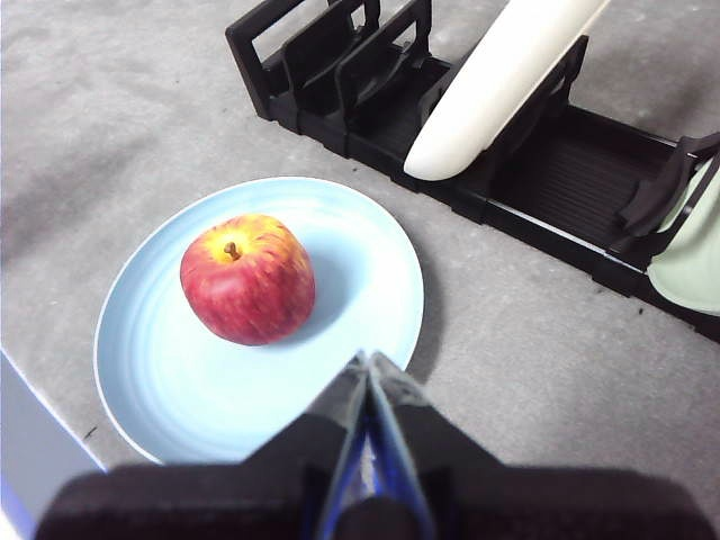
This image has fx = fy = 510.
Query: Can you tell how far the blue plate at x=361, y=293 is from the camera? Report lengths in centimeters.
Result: about 32.4 cm
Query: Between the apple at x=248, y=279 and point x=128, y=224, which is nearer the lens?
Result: the apple at x=248, y=279
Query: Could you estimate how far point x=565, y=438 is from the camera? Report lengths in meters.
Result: about 0.264 m
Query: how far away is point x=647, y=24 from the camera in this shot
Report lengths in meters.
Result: about 0.430 m
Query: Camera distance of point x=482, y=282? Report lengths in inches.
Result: about 12.6 in
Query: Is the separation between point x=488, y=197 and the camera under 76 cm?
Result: yes
